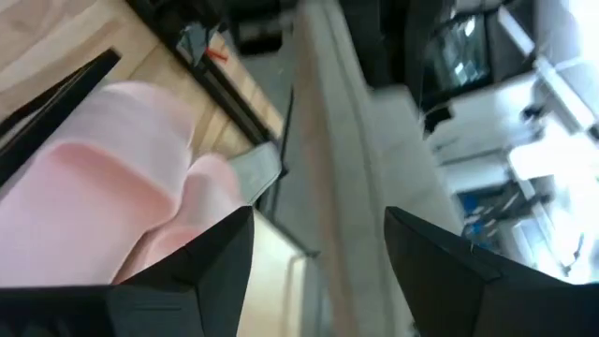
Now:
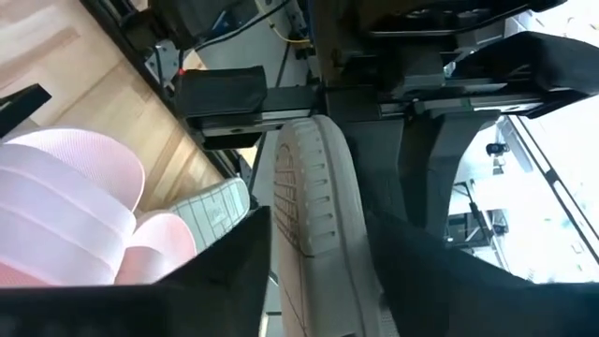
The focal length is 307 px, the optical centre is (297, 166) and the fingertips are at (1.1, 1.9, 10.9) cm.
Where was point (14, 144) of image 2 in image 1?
[102, 91]
